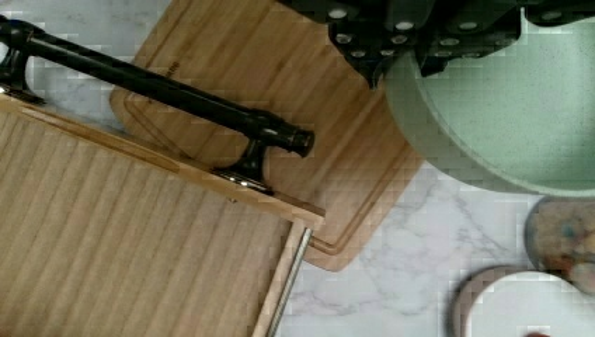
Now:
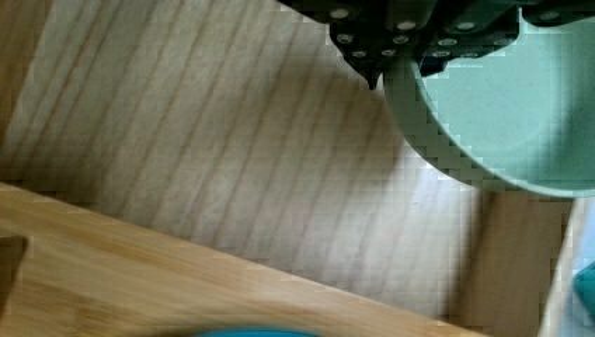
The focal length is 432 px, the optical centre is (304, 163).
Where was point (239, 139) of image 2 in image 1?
[76, 268]
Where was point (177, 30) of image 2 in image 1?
[40, 189]
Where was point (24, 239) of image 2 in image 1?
out of view
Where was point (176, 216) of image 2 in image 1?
[31, 319]
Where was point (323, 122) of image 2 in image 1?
[135, 259]
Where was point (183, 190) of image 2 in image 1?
[36, 301]
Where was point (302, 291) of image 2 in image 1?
out of view
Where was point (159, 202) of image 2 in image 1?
[21, 308]
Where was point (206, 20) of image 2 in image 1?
[59, 182]
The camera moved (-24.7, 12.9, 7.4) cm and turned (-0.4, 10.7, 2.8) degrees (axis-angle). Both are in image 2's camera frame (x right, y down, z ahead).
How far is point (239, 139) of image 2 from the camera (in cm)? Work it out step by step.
Same point in image 1: (76, 268)
Lens distortion: small
With the camera's turn undone = (76, 268) rotated by (0.4, -10.7, -2.8) degrees = (-33, 293)
Shift in x = -33 - 239 = -272 px
Pixels from centre = -33 - 304 = -337 px
Depth = (focal length * move right - pixels from centre * move ahead) / shift = (432 * (-24.7) - (-337) * 7.4) / (-272) = (-10670.4 - (-2493.8)) / (-272) = -8176.6 / (-272) = 30.1 cm
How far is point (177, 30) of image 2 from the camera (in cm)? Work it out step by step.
Same point in image 1: (40, 189)
Lens distortion: small
With the camera's turn undone = (40, 189) rotated by (0.4, -10.7, -2.8) degrees = (-85, 207)
Shift in x = -85 - 177 = -262 px
Pixels from centre = -85 - 304 = -389 px
Depth = (focal length * move right - pixels from centre * move ahead) / shift = (432 * (-24.7) - (-389) * 7.4) / (-262) = (-10670.4 - (-2878.6)) / (-262) = -7791.8 / (-262) = 29.7 cm
